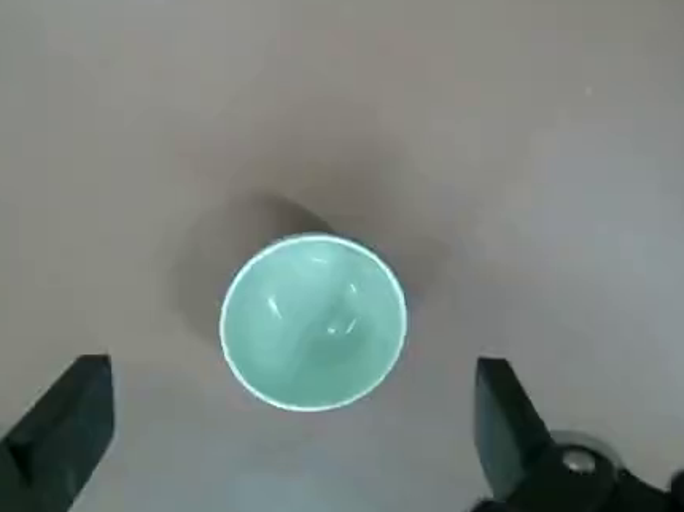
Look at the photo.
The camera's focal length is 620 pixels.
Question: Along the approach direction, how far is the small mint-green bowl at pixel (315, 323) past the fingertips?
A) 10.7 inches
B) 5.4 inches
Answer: A)

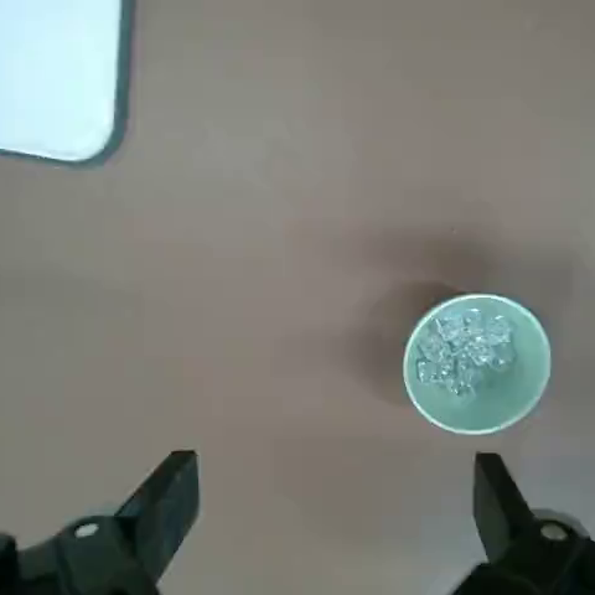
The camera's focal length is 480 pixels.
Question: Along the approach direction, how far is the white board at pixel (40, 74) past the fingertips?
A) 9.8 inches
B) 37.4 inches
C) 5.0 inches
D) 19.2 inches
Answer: A)

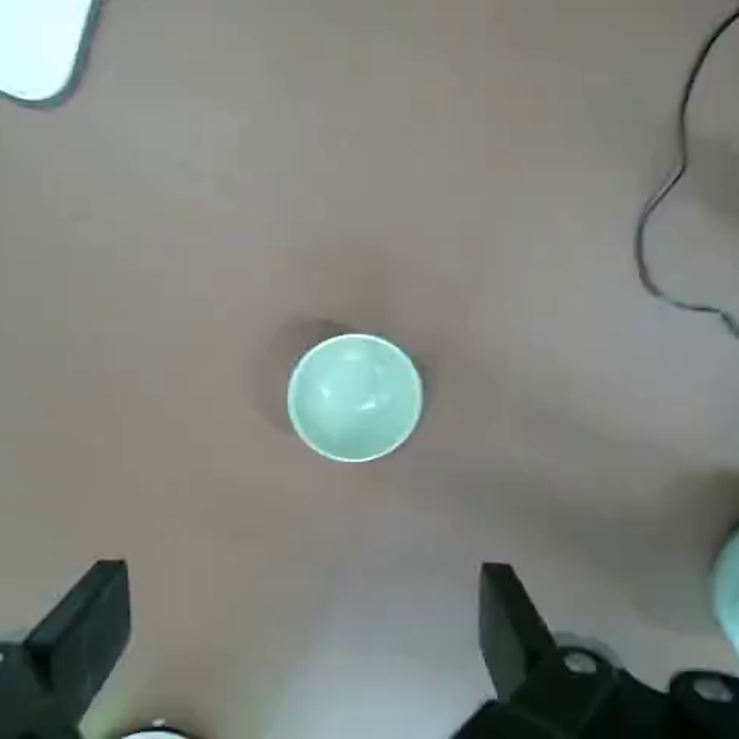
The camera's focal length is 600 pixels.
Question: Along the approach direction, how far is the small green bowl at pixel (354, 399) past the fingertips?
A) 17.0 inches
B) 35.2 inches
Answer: A)

